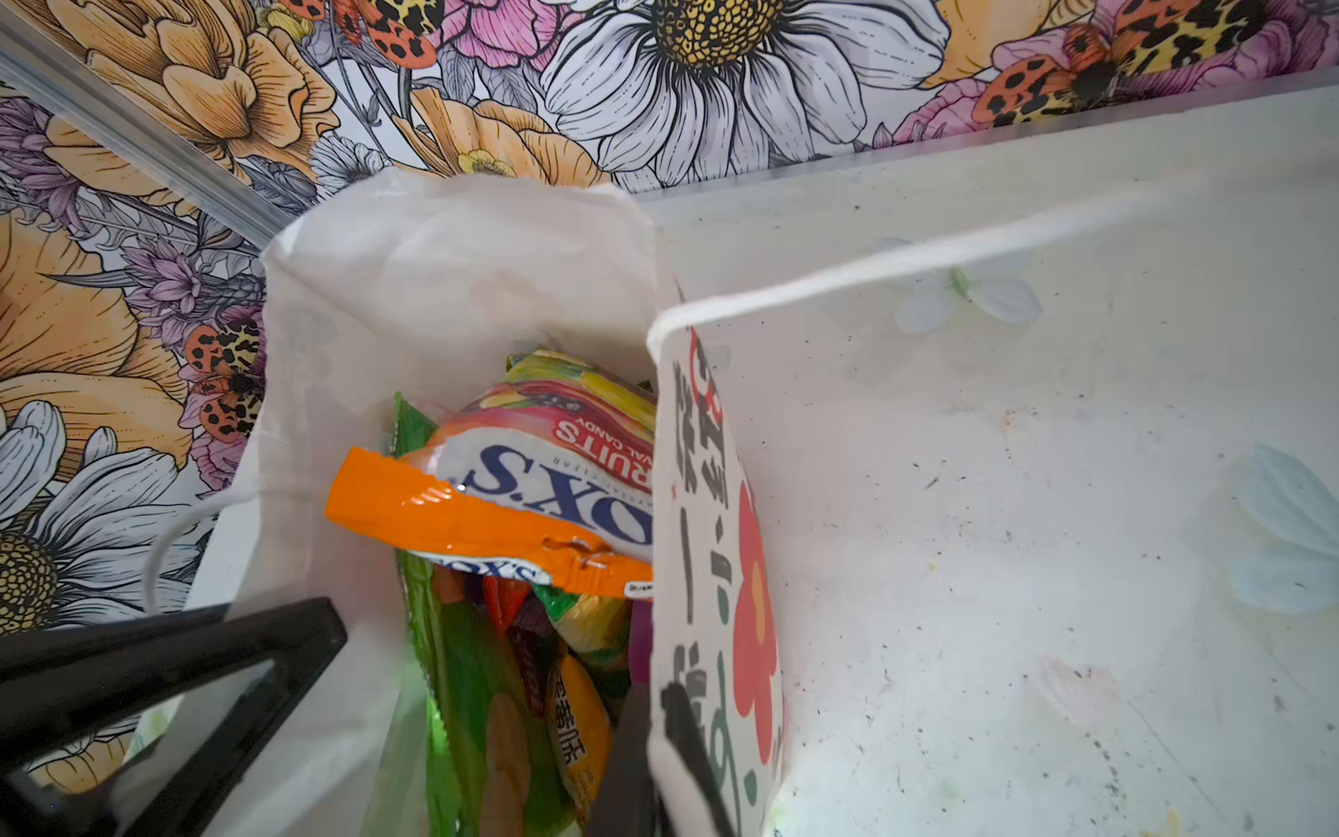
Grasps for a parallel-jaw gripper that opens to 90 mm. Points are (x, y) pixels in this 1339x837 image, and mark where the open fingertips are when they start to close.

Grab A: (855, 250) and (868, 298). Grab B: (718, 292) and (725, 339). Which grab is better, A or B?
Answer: A

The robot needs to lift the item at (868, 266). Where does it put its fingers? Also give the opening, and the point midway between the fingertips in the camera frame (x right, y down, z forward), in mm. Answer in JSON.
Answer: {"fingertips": [[823, 260], [838, 305]], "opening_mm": 42, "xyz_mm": [138, -119, 372]}

